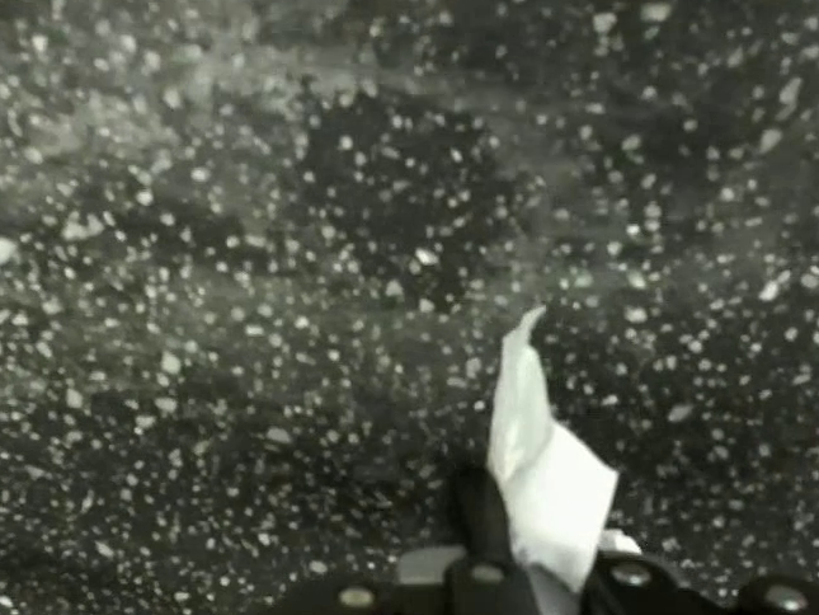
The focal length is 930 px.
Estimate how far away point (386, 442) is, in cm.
17.1
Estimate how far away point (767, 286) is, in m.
0.141
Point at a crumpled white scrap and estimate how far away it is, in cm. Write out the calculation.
Location: (559, 500)
Opposite edges: (510, 330), (585, 580)
Apparent size = √((585 - 510)² + (580 - 330)²) = 261 px
Real size ≈ 4.2 cm
Depth = focal length × real size / apparent size = 930 × 4.2 / 261 = 15.0 cm
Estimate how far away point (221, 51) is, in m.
0.137
